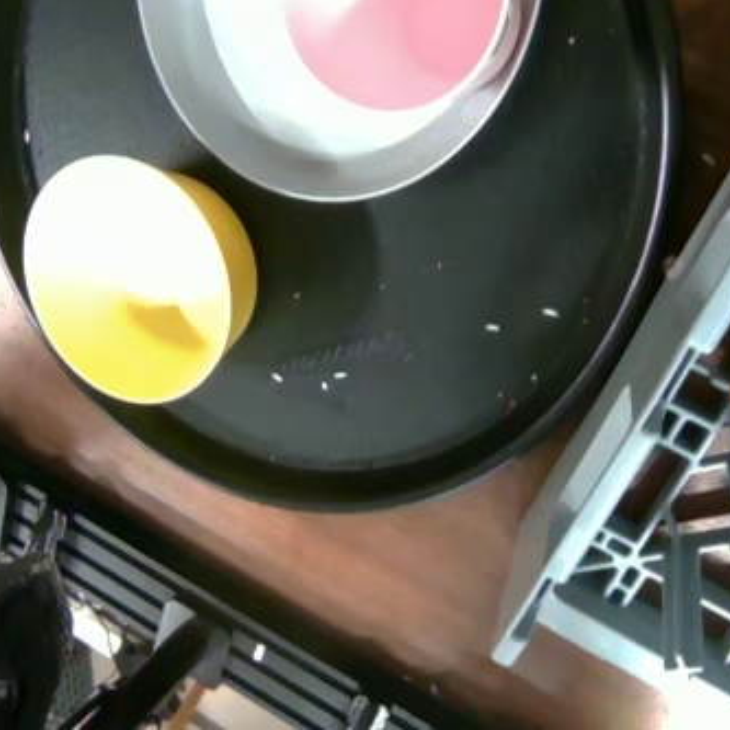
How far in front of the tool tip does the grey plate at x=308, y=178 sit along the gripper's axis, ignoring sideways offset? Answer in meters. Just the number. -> 0.260
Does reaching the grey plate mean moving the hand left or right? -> left
